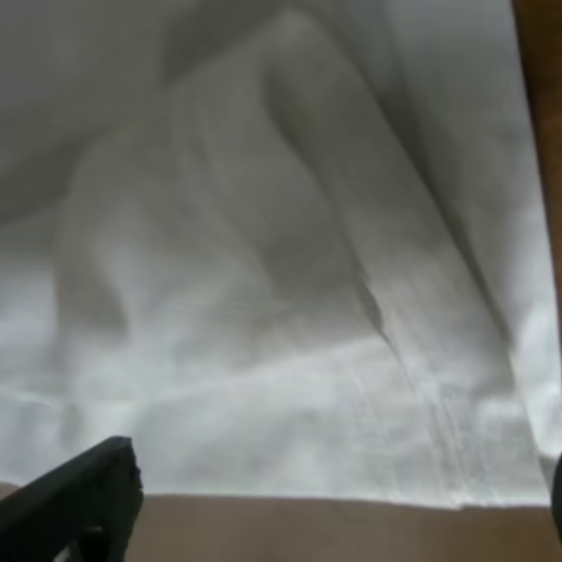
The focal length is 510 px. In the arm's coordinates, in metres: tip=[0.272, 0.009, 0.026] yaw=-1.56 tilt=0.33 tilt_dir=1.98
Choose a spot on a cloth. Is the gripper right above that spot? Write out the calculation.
Cloth: pixel (166, 267)
Where the gripper would land: (391, 349)
Error right in the picture ≈ -0.057 m
Error up in the picture ≈ 0.015 m
Picture right, in the arm's axes = (cos(yaw), sin(yaw)) = (cos(-1.56), sin(-1.56)) = (0.011, -1.000)
Picture up, in the arm's axes = (-sin(yaw), cos(yaw)) = (1.000, 0.011)
Move = error right × picture right + error up × picture up = -0.057 × (0.011, -1.000) + 0.015 × (1.000, 0.011) = (0.014, 0.057) m
Goal = tip + move = (0.272, 0.009) + (0.014, 0.057) = (0.286, 0.066) m
Length of the move = √(0.014² + 0.057²) = 0.059 m
Lined up (within 0.02 m)? 0.059 ≥ 0.02, so no
